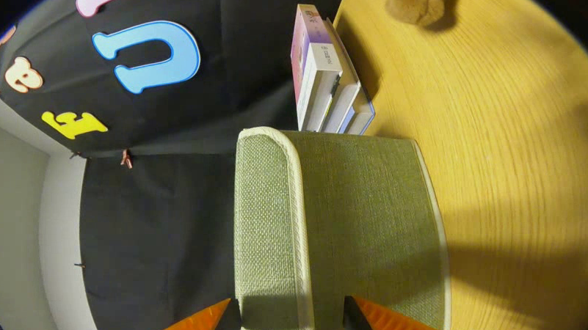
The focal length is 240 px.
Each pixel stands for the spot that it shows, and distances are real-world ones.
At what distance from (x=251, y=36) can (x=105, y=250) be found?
55.52 inches

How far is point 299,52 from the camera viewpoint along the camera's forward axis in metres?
0.373

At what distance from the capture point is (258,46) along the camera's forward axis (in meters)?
0.607

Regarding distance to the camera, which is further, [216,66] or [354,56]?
[216,66]

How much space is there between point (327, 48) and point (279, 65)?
18.86 inches

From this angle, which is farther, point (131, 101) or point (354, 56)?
point (131, 101)

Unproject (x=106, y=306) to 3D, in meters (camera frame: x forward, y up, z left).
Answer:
(0.842, -0.884, 1.127)

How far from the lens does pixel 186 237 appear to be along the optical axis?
1042mm

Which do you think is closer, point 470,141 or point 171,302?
point 470,141

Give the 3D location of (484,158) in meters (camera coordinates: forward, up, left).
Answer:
(0.145, 0.014, -0.148)

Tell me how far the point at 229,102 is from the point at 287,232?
2.764 feet

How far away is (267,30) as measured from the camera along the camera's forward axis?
545 millimetres

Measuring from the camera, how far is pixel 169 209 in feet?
3.597

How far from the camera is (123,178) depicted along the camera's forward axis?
45.76 inches

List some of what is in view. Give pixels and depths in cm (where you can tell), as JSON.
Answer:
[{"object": "green box", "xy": [336, 251], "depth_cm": 16.5}, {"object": "wooden table", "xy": [521, 148]}]

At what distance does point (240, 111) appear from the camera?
957 millimetres

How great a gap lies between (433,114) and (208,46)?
0.625m

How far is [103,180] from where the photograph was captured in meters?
1.158
